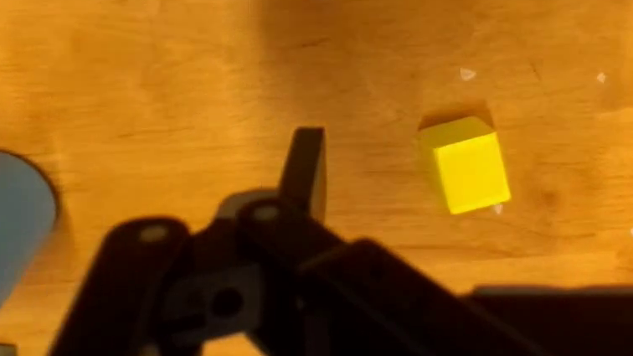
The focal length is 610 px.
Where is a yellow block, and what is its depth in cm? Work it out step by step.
Position in the image: (459, 144)
Opposite edges: (453, 121), (475, 208)
Apparent span = √((475 − 453)² + (208 − 121)²) = 90 px
Actual span ≈ 4.1 cm
Depth = focal length × actual span / apparent span = 610 × 4.1 / 90 = 27.8 cm
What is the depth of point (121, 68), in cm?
28.7
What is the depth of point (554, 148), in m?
0.301
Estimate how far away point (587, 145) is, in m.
0.300
